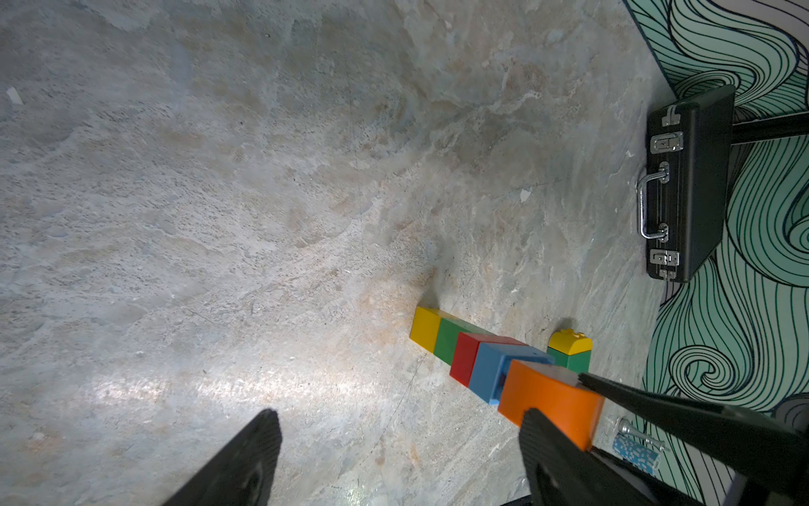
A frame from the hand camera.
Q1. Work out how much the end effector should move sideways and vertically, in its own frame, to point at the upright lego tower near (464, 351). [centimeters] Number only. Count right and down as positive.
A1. 4.7, 6.2

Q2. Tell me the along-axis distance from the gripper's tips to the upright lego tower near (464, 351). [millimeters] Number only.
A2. 94

